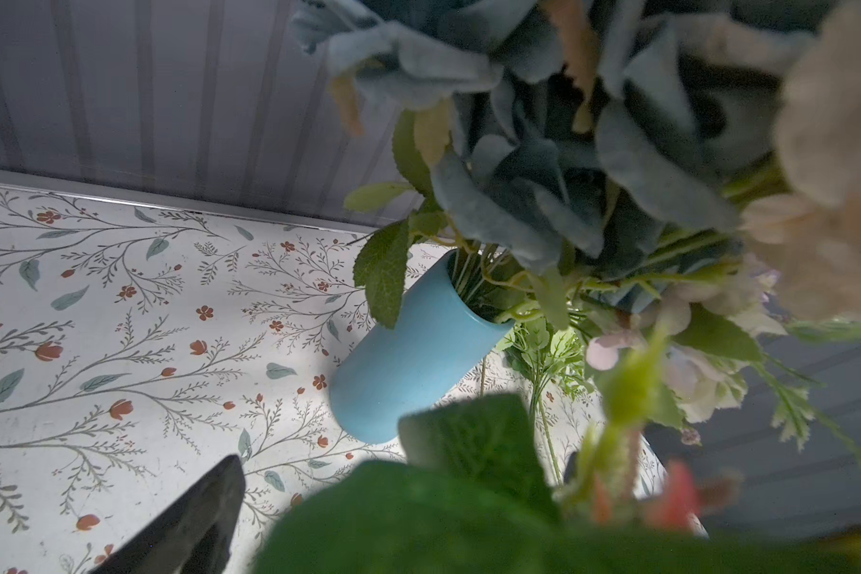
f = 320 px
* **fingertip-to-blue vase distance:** 16.6 cm
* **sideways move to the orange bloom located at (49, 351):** left: 29.2 cm
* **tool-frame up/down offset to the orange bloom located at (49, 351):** down: 7.7 cm
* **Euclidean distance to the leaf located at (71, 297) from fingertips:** 37.0 cm
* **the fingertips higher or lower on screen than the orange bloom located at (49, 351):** lower
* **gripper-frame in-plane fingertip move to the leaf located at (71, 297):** left: 30.3 cm, down: 5.4 cm
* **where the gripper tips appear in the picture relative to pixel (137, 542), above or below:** above
